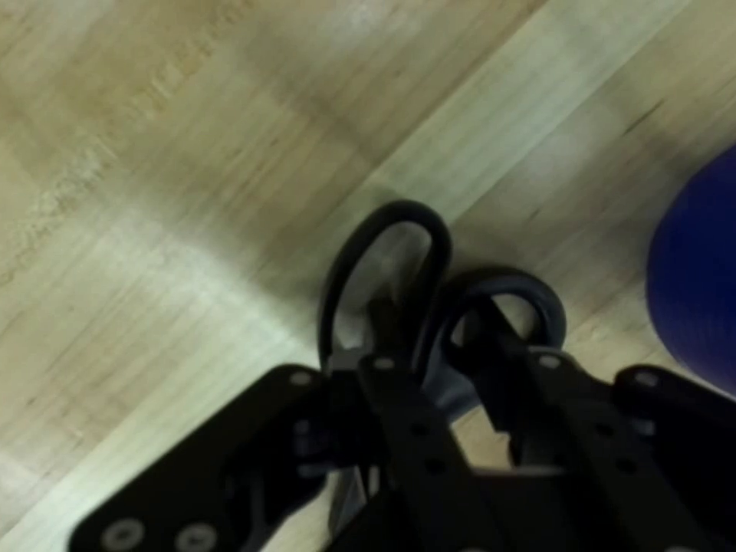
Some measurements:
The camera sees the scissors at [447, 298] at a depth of 6.6 inches.
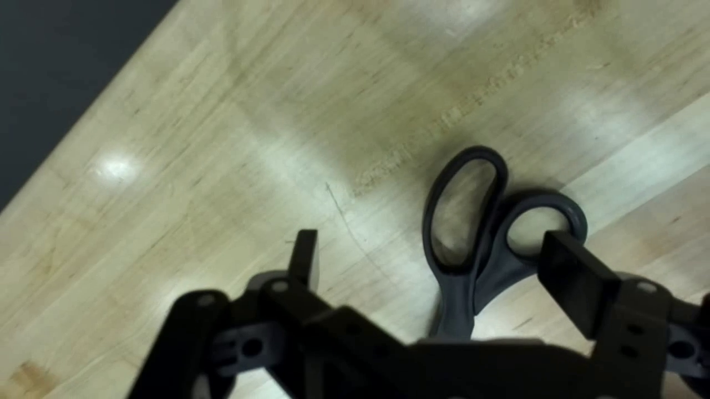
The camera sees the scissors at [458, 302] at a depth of 8.0 inches.
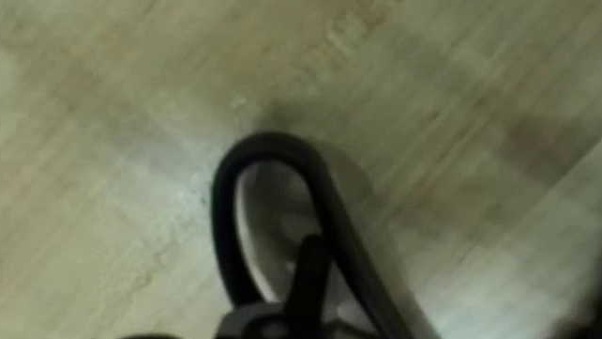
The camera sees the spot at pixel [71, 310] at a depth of 6.9 inches.
